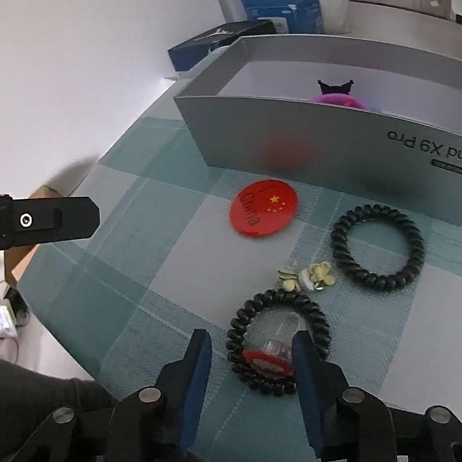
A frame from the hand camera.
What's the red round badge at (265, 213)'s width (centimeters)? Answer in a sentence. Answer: I'd say 4.3 centimetres.
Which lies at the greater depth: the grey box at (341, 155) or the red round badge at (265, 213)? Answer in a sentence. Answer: The red round badge lies farther out.
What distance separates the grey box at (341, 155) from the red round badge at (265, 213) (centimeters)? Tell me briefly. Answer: 5.5 centimetres
